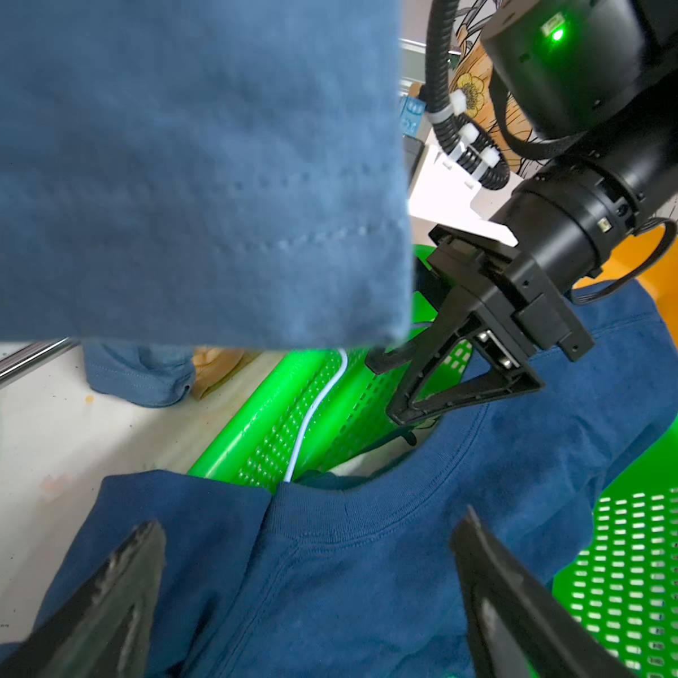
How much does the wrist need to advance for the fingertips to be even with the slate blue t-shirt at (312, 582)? 47 mm.
